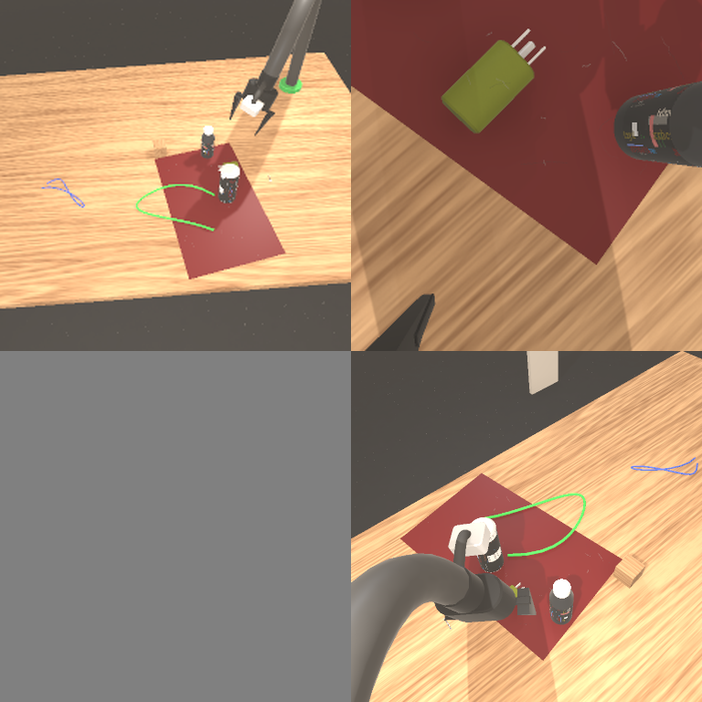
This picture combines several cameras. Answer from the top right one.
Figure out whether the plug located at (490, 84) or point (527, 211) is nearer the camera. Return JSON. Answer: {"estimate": "plug located at (490, 84)"}
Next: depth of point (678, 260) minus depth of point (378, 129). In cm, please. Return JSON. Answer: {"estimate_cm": 4.3}
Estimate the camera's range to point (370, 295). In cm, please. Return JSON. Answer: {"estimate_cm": 24.9}
